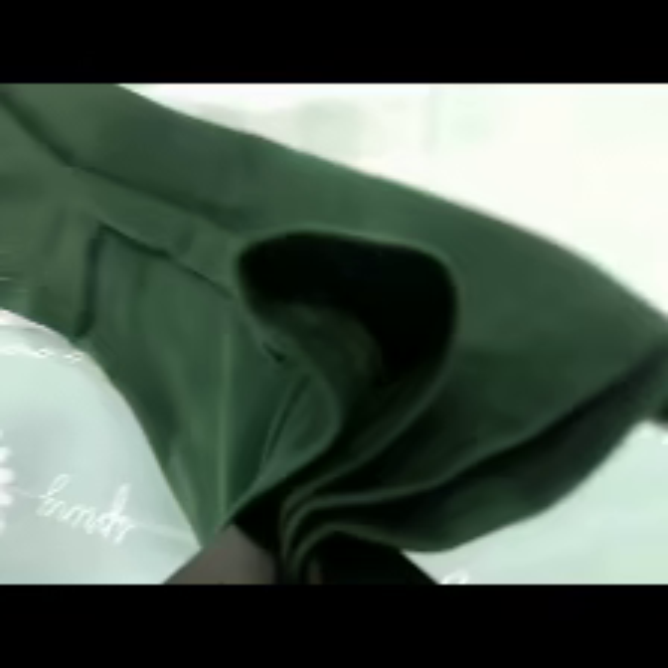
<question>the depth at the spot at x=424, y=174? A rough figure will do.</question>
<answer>39 centimetres</answer>
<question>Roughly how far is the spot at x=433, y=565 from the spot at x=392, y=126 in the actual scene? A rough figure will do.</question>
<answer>25 centimetres</answer>
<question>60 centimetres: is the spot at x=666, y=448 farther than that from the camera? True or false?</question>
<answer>False</answer>
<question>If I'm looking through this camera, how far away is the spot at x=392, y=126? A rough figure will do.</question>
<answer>39 centimetres</answer>
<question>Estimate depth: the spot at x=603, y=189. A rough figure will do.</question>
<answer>34 centimetres</answer>
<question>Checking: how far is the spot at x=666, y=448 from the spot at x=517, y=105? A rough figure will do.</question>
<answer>19 centimetres</answer>
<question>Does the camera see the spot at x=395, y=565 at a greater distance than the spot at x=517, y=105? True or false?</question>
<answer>False</answer>
